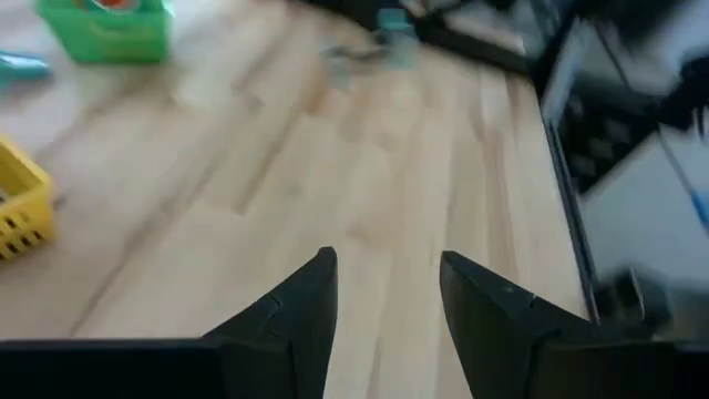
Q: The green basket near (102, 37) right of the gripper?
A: No
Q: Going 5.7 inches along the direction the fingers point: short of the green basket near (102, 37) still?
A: Yes
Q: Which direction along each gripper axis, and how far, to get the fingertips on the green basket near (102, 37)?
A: Left by 10.5 inches / up by 3.6 inches / forward by 11.5 inches
